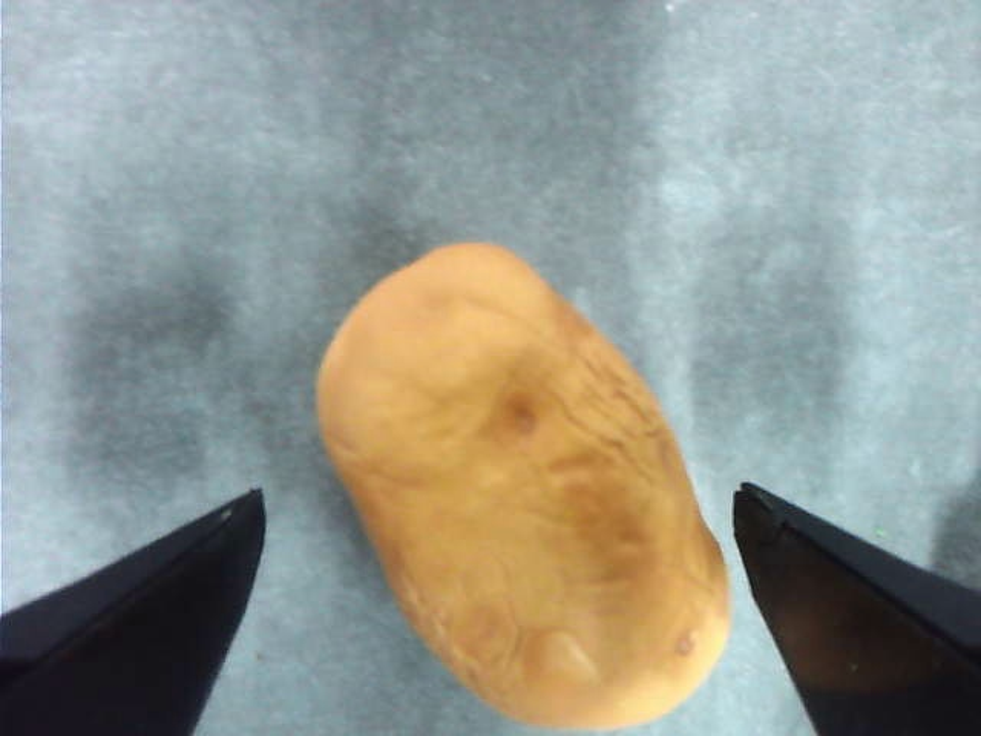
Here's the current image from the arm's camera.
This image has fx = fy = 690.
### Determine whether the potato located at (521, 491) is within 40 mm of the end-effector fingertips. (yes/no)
Yes

